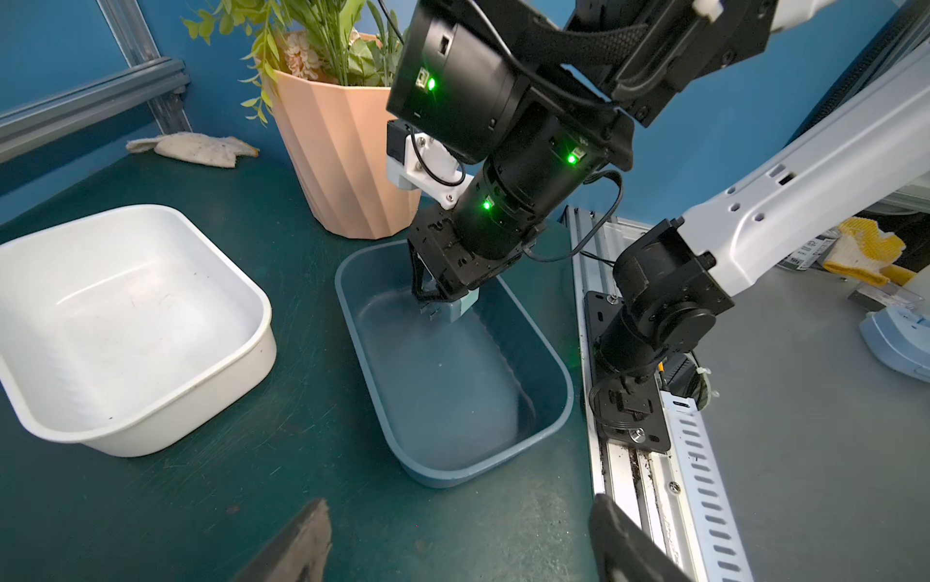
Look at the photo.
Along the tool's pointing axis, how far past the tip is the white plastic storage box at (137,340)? 20.2 centimetres
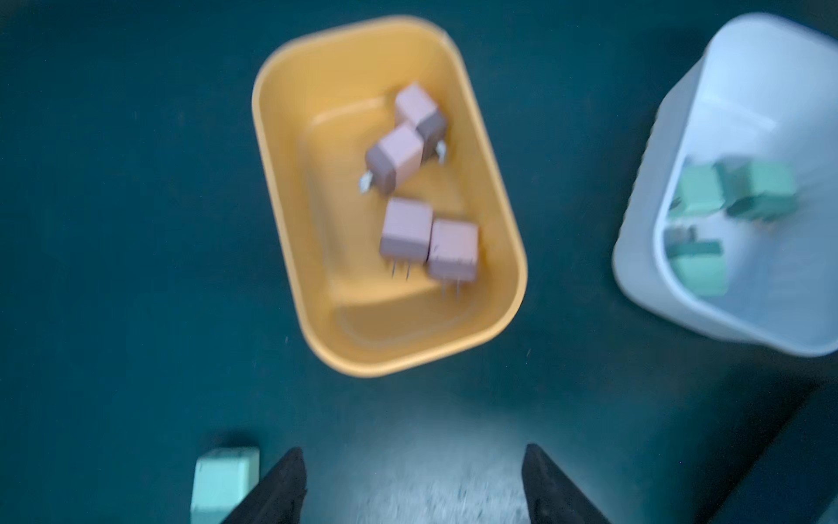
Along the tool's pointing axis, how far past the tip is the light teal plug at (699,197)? 19.9 centimetres
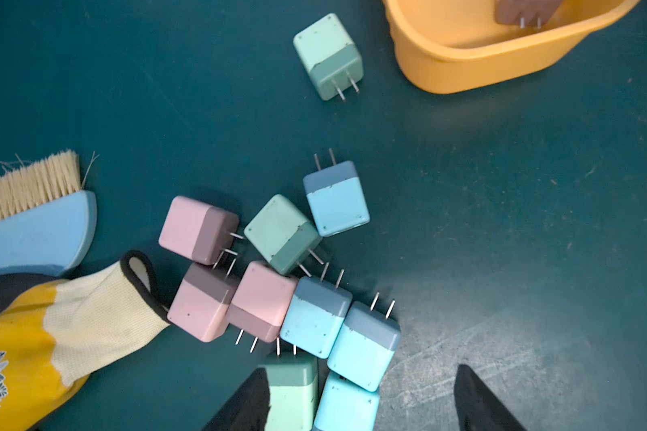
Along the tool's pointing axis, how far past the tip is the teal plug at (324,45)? 18.0 centimetres
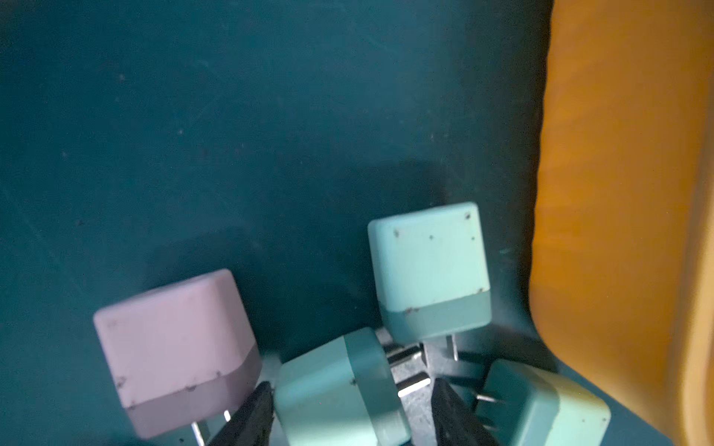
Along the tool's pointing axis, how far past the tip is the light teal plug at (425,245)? 1.7 centimetres
